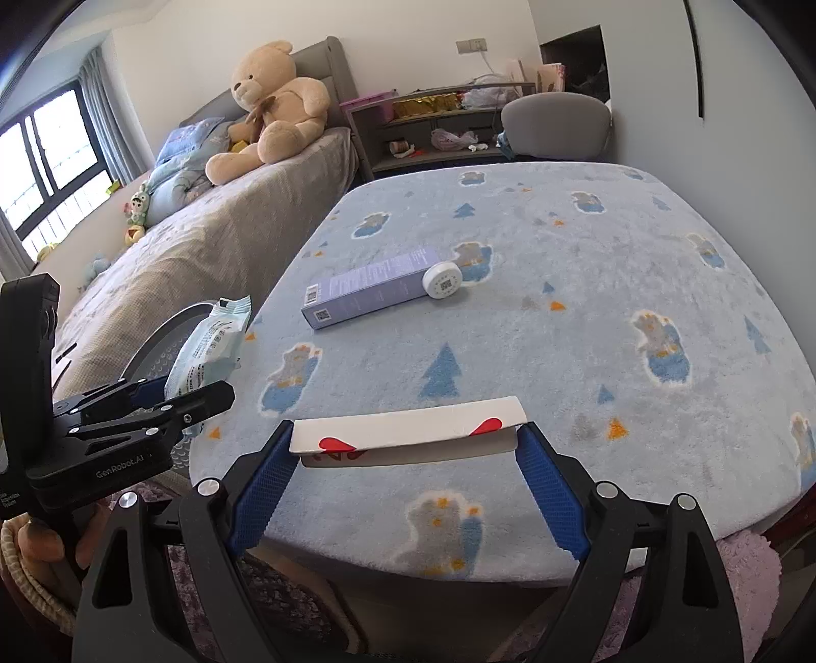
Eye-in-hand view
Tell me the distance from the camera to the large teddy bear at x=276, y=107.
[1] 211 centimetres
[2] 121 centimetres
[2]
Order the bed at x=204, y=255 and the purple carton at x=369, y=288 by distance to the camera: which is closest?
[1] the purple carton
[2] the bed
[1]
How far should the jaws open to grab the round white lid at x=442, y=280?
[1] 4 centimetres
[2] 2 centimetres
[1]
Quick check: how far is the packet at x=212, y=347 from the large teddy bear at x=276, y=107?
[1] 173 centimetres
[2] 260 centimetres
[1]
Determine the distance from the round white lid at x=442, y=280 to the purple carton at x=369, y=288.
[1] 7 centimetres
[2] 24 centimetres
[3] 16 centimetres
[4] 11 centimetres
[1]
